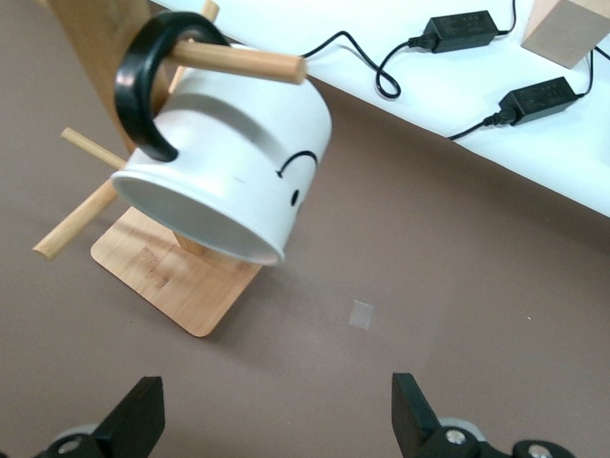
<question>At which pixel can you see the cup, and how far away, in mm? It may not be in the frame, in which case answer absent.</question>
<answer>(231, 163), 170 mm</answer>
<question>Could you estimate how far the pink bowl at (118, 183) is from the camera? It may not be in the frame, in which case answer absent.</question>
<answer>absent</answer>
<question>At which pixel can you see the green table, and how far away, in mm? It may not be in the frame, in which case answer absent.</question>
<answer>absent</answer>
